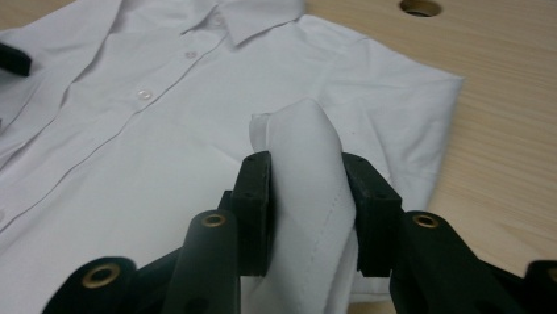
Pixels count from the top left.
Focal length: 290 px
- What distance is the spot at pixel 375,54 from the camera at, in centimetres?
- That's 27 centimetres.
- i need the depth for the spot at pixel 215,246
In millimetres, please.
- 61 millimetres or so.
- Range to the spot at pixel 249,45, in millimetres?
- It's about 303 millimetres away.
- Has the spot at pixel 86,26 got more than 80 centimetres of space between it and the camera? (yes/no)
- no
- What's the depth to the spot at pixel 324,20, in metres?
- I'd say 0.32 metres.
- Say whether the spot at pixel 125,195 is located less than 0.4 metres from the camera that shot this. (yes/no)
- yes
